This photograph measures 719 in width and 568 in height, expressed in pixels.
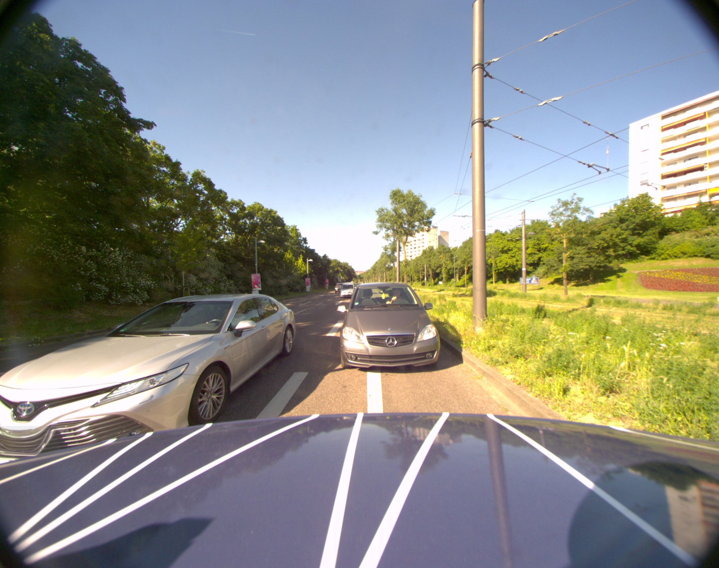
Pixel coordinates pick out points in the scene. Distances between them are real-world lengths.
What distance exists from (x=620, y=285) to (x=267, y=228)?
43.6 metres

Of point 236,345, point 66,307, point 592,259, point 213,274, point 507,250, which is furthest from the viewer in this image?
point 507,250

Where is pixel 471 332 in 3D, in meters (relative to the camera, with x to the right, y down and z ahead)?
(2.78, 1.15, 6.37)

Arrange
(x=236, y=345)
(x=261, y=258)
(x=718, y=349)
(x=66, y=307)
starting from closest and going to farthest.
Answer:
(x=236, y=345) → (x=718, y=349) → (x=66, y=307) → (x=261, y=258)

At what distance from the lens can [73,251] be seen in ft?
48.1

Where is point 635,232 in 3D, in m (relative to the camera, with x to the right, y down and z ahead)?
(39.12, -7.68, 35.97)

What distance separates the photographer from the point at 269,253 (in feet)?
116

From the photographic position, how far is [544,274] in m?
39.1

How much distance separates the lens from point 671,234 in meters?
35.9

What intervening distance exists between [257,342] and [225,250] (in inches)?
1094

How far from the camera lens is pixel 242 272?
95.9ft

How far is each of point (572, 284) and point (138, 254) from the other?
165 ft

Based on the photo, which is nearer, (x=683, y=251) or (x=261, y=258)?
(x=261, y=258)

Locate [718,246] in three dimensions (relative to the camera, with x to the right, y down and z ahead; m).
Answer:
(43.19, -4.83, 30.47)

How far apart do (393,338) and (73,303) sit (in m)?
15.8

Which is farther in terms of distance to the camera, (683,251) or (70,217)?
(683,251)

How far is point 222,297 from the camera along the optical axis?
22193 mm

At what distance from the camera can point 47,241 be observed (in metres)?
12.4

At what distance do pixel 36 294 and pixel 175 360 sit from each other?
15962 mm

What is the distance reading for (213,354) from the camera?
317 cm

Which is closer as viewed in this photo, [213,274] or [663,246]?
[213,274]

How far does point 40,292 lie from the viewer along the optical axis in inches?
466

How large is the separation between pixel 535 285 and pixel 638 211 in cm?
1555
